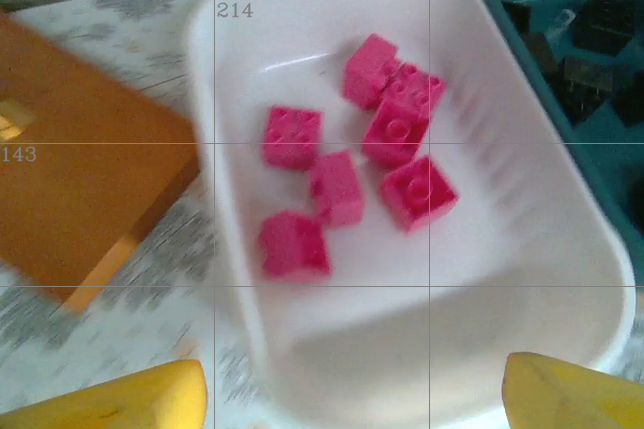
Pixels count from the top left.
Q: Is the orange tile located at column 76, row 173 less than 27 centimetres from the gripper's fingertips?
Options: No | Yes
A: Yes
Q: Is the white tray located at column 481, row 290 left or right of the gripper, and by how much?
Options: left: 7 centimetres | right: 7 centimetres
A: right: 7 centimetres
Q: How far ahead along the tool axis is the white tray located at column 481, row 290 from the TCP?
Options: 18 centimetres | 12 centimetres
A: 12 centimetres
